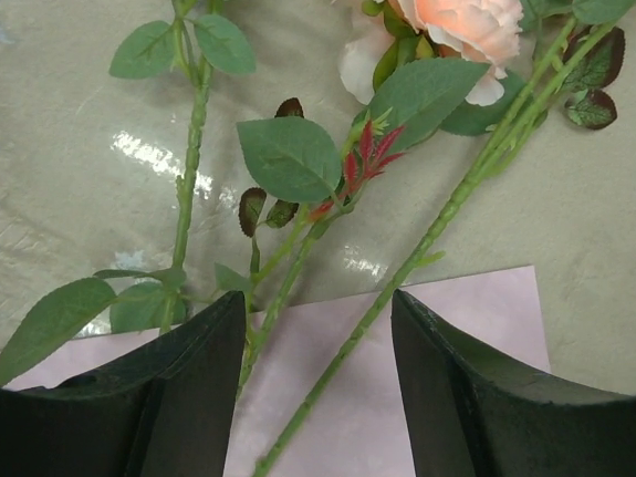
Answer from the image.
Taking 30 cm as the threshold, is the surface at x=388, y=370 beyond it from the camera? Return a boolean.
false
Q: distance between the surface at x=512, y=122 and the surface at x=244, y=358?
Close to 16.0 cm.
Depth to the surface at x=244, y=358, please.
It's roughly 19.5 cm from the lens.
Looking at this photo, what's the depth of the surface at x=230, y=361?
Roughly 12.2 cm from the viewpoint.
